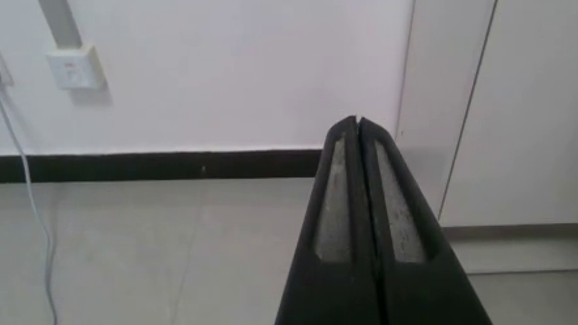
Query: Between the point at [21, 106] and the point at [267, 246], what's the distance? Use mm. Tell me briefly.
Result: ~446 mm
Query: What is the distance between the camera and the point at [21, 106]? Use mm. Tell me briefly.
Result: 698 mm from the camera.
Query: Find the distance between the point at [174, 272] and the camera. Use mm. Answer in a sentence.
Result: I'd estimate 667 mm.
Query: So is the point at [272, 150] further from the camera than 1000 mm, would you say? Answer yes or no.
Result: No
